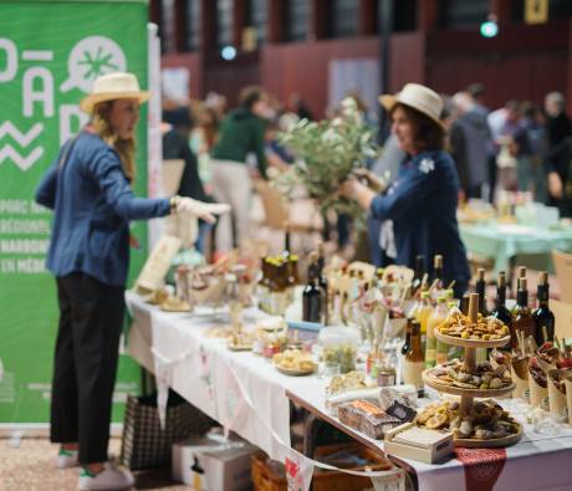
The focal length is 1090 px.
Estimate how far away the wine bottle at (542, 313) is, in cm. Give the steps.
Endpoints: (542, 272), (547, 341)
True span ≈ 21.8 cm
Span in pixels = √((547 - 542)² + (341 - 272)²) = 69 px
Distance = focal length · true span / span in pixels = 1090 · 21.8 / 69 = 344.4 cm
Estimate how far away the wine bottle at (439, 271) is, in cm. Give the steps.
Endpoints: (438, 254), (438, 289)
True span ≈ 12.3 cm
Span in pixels = 289 - 254 = 35 px
Distance = focal length · true span / span in pixels = 1090 · 12.3 / 35 = 383.1 cm
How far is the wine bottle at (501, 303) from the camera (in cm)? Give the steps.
Endpoints: (501, 271), (509, 329)
True span ≈ 18.9 cm
Span in pixels = √((509 - 501)² + (329 - 271)²) = 59 px
Distance = focal length · true span / span in pixels = 1090 · 18.9 / 59 = 349.2 cm
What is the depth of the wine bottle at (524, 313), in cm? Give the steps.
Endpoints: (522, 277), (532, 341)
True span ≈ 20.7 cm
Span in pixels = √((532 - 522)² + (341 - 277)²) = 65 px
Distance = focal length · true span / span in pixels = 1090 · 20.7 / 65 = 347.1 cm
